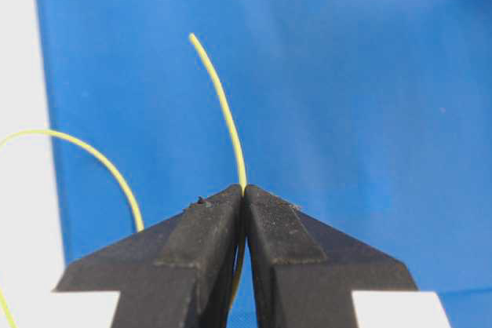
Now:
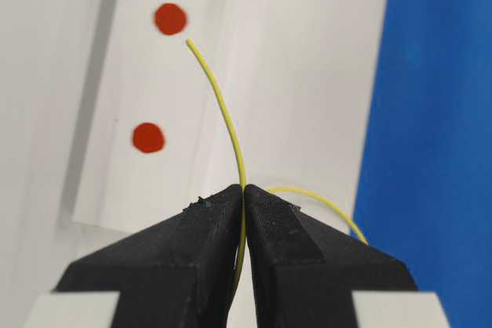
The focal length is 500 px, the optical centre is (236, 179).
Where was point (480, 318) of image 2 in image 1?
hidden
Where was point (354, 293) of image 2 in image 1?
on the gripper
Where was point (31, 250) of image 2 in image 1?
out of view
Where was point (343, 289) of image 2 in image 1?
on the gripper
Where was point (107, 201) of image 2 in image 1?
out of view
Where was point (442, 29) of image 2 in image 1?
out of view
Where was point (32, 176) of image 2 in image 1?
out of view
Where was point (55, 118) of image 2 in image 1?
out of view
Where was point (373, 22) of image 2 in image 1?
out of view
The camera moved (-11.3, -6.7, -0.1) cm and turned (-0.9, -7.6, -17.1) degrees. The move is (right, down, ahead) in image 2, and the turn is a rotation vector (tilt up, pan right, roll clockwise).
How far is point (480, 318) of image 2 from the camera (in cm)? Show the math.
Match in image 1: hidden, so can't triangulate
Depth by eye ≈ 28.2 cm
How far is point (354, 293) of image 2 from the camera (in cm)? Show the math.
Match in image 1: it moves with the camera, so can't triangulate
Depth by eye ≈ 7.0 cm
